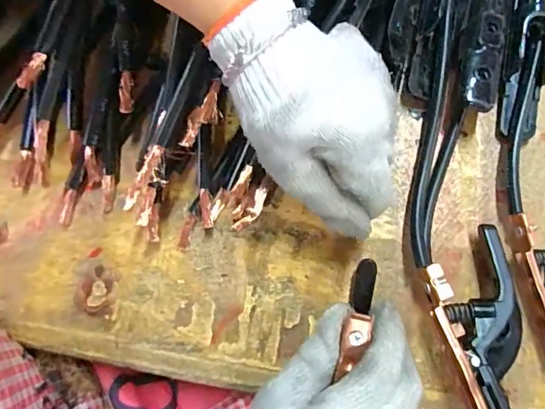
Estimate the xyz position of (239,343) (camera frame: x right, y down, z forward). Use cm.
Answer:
(-2.0, 9.1, 31.3)

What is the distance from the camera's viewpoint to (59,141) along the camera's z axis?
0.348 m

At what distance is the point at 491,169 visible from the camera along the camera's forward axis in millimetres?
305

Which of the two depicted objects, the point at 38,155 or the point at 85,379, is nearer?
the point at 38,155

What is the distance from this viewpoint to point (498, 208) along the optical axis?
0.977 ft

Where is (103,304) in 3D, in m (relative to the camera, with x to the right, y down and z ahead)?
(-0.112, 0.067, 0.332)

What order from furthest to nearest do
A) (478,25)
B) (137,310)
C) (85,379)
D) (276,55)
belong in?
1. (85,379)
2. (137,310)
3. (478,25)
4. (276,55)

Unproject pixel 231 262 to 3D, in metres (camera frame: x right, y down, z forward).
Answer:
(-0.027, 0.039, 0.322)

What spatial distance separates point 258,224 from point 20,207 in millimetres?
172

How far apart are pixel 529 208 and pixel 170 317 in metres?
0.257

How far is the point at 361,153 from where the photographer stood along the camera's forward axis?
217 mm

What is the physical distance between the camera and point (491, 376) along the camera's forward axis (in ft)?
0.795

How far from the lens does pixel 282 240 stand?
32.0 cm

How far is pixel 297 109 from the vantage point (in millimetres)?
213

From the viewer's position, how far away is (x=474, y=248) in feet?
0.975

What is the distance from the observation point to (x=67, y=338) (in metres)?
0.332

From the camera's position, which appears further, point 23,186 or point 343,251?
point 23,186

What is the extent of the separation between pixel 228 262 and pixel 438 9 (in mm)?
228

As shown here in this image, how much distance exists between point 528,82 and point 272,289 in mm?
229

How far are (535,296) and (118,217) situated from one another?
0.287 metres

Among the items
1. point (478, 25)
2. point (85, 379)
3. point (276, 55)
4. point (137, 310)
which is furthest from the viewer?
point (85, 379)

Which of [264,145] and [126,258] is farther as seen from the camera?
[126,258]

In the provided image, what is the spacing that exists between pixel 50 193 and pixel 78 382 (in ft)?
0.492
